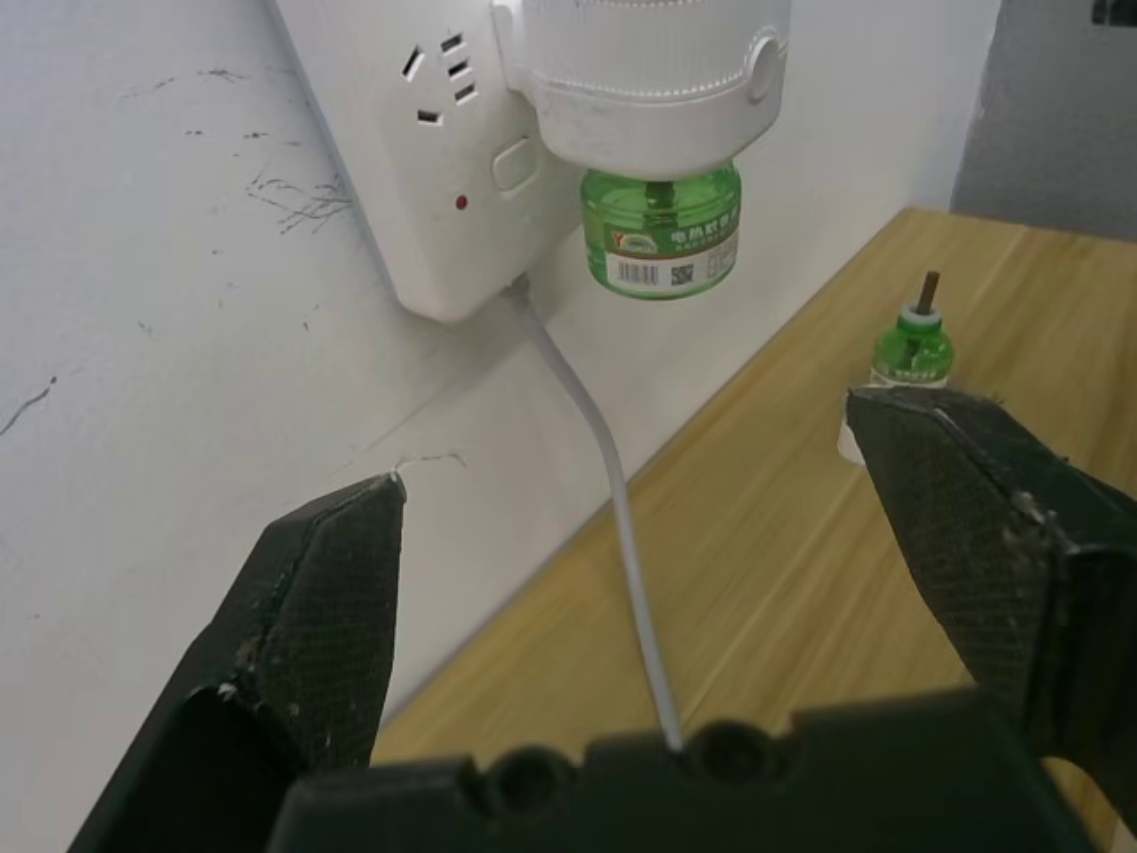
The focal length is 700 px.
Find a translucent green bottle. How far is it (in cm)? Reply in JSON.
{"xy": [661, 239], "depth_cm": 17.9}
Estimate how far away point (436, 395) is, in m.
0.257
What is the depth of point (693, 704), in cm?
27.5
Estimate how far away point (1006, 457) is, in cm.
7.2
